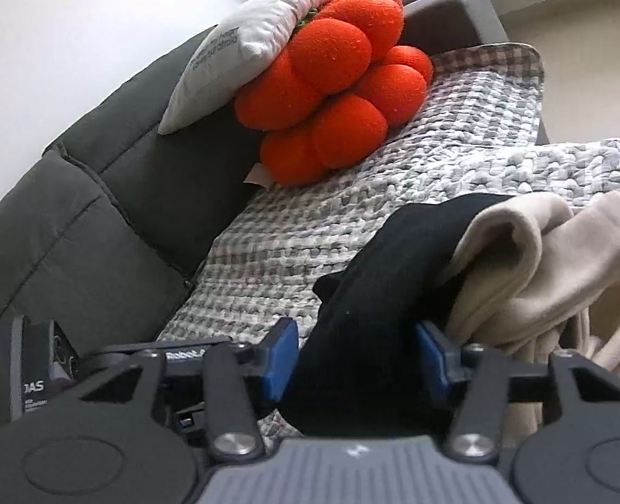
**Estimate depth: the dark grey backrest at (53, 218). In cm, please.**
66.3cm

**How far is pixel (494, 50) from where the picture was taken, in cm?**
61.2cm

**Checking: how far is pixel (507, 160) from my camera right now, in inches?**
14.1in

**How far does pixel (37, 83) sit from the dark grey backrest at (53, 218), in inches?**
17.0in

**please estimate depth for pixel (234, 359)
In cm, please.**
9.1cm

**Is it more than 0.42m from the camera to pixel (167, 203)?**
Yes

